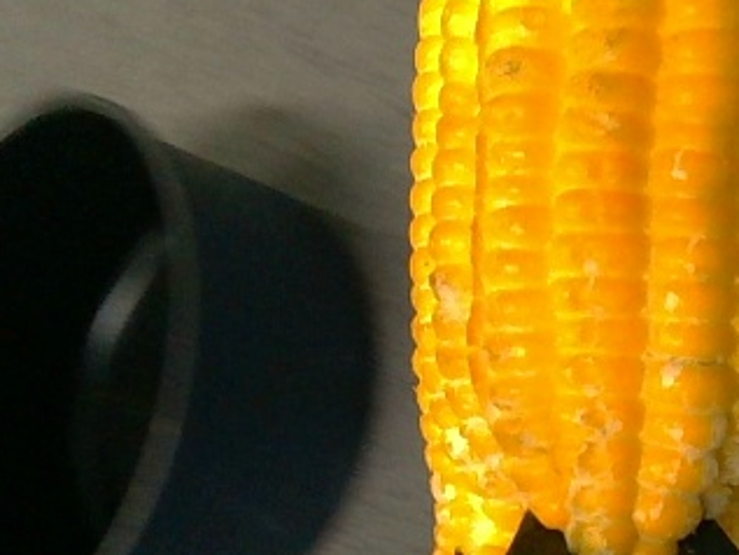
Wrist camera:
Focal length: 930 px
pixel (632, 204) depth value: 0.084m
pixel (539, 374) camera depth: 0.086m
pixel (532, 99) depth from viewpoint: 0.088m
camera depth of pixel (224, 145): 0.416m
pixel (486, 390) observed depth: 0.091m
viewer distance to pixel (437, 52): 0.105m
